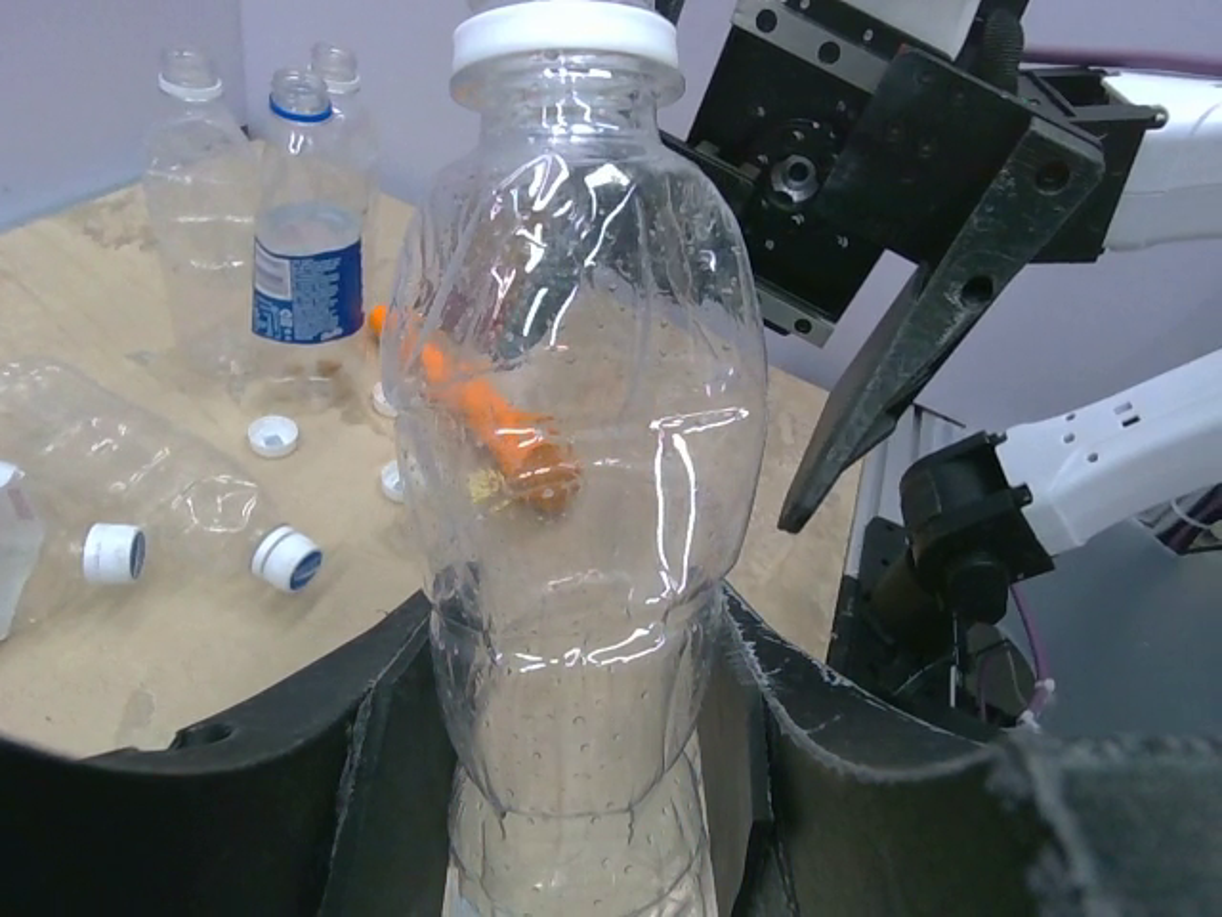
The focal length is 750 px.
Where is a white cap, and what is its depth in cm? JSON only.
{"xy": [273, 434], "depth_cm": 49.4}
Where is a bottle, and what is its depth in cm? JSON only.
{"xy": [201, 180], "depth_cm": 44.2}
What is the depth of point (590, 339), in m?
0.090
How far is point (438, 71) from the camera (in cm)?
70.6
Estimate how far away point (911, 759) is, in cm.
6.3
